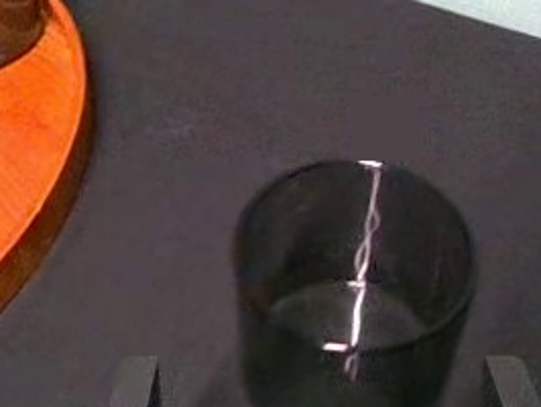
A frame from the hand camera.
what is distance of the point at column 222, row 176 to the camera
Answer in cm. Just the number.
31.3
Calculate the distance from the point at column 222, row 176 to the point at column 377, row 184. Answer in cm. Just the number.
9.2
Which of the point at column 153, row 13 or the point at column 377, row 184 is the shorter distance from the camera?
point at column 377, row 184
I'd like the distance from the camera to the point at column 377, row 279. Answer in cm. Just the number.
26.8
